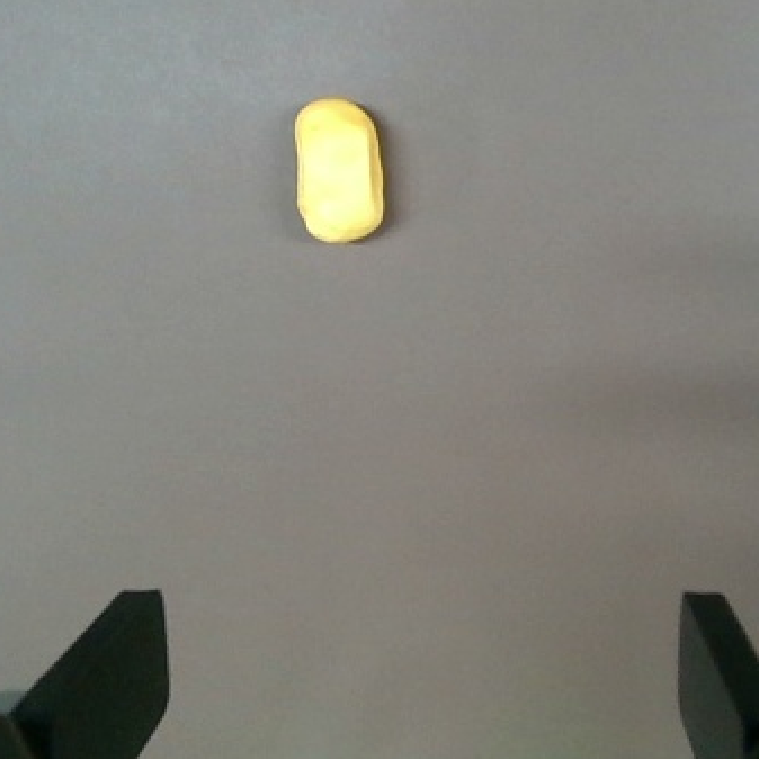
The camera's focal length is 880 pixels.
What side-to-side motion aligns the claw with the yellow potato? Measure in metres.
Left 0.078 m
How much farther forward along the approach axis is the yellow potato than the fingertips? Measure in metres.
About 0.398 m
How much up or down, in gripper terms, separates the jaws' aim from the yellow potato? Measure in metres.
Up 0.125 m
